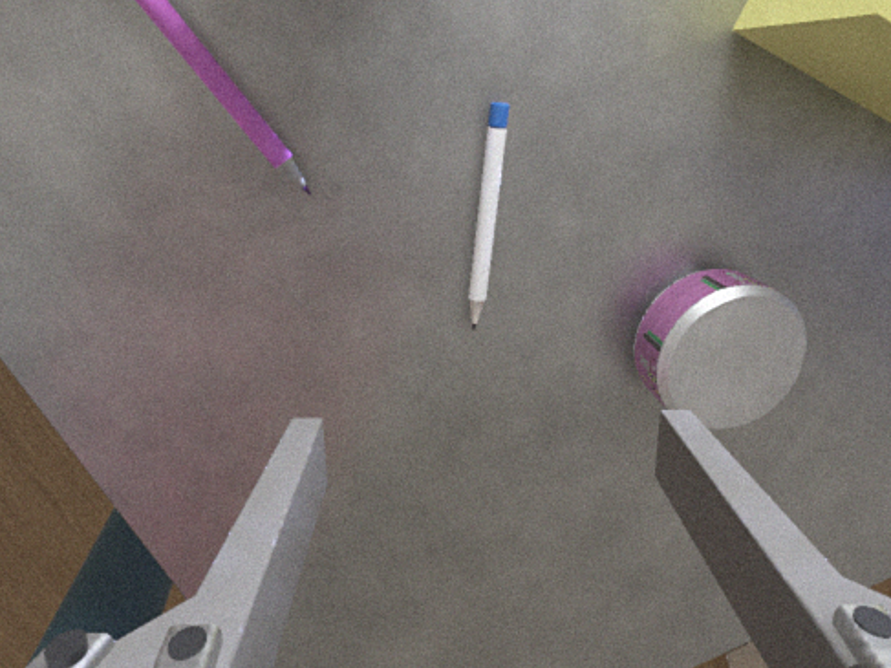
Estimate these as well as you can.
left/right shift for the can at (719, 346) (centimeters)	right: 13.1
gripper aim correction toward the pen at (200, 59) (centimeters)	left: 11.1, then up: 9.6
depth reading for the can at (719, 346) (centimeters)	30.1
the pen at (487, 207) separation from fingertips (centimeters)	16.5
